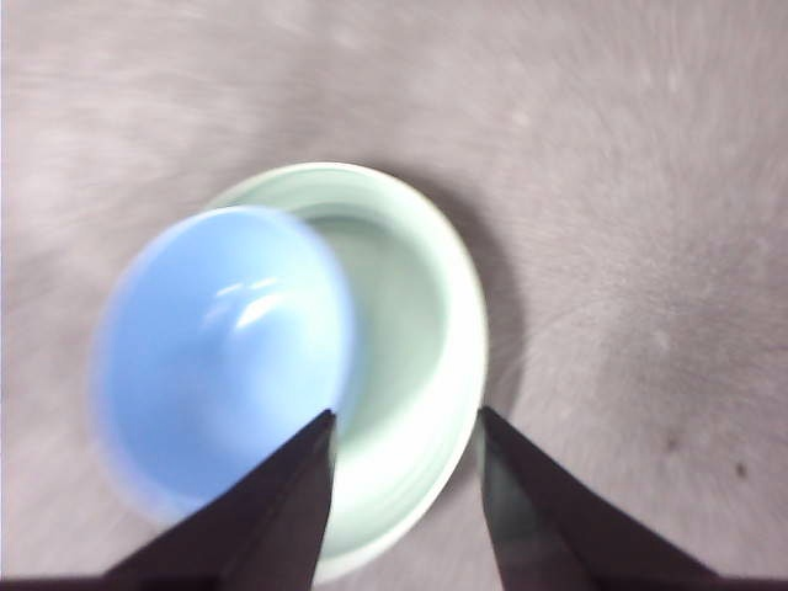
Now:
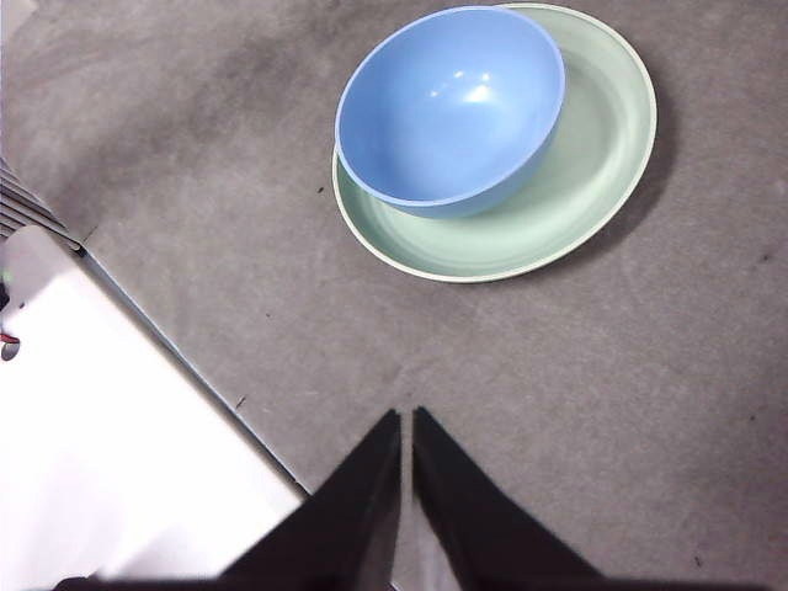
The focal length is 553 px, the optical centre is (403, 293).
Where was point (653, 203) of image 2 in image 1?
[516, 392]
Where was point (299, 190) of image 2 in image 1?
hidden
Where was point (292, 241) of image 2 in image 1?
[118, 531]
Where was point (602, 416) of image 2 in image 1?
out of view
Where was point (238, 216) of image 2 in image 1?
[53, 505]
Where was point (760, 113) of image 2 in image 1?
[607, 239]
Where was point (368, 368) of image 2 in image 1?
out of view
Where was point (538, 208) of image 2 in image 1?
[387, 425]
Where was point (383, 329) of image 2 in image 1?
out of view
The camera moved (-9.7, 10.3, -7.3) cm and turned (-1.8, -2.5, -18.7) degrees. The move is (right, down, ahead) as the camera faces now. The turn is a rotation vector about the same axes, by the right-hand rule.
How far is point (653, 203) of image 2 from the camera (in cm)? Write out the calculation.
In image 1: (516, 392)
Lens distortion: small
With the camera's turn undone = (516, 392) rotated by (1.8, 2.5, 18.7) degrees = (505, 410)
Disparity in y = 410 − 203 = 207 px
Pixels from centre = 410 − 293 = 117 px
Depth = (focal length × move down − pixels from centre × move ahead) ÷ disparity = (553 × 10.3 − 117 × (-7.3)) ÷ 207 = (5695.9 − (-854.1)) ÷ 207 = 6550 ÷ 207 = 31.6 cm
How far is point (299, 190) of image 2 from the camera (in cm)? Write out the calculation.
In image 1: hidden, so can't triangulate
Depth by eye ≈ 40.5 cm
